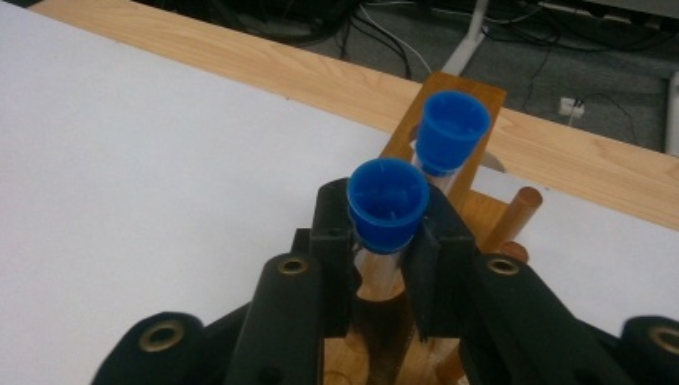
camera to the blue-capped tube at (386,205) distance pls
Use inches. About 2.7 in.
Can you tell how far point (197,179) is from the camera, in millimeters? About 242 mm.
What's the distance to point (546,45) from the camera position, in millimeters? About 1511 mm.
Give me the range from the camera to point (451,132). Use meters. About 0.088 m.
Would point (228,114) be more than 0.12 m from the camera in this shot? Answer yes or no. Yes.
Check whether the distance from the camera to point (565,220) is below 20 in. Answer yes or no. Yes.
